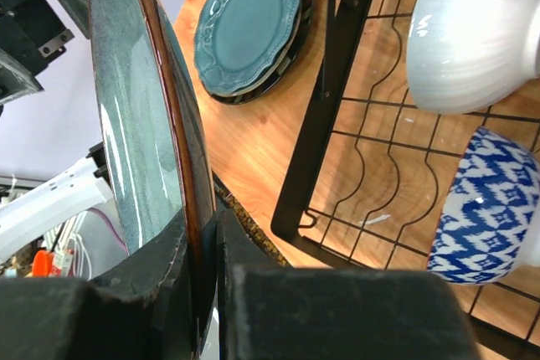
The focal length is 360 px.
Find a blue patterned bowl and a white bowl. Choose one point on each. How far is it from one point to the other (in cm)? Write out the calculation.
Blue patterned bowl: pixel (503, 208), depth ~ 20.7 cm
White bowl: pixel (488, 18), depth ~ 22.0 cm
Offset in the image plane ~ 11.7 cm
Depth offset = 22.0 - 20.7 = 1.3 cm
Straight-line distance = sqrt(offset in the image plane**2 + depth offset**2) = sqrt(11.7**2 + 1.3**2) = 11.8 cm
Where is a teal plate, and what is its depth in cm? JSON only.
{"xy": [249, 12], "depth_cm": 51.6}
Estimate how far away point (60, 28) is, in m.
0.33
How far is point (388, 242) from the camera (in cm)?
34.4
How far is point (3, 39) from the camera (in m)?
0.29
